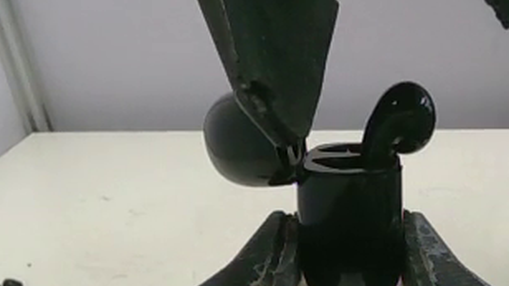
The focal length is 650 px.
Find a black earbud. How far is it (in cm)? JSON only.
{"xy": [402, 124], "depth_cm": 12.1}
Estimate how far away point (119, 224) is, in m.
0.65
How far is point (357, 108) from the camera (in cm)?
82.5
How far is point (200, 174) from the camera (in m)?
0.72
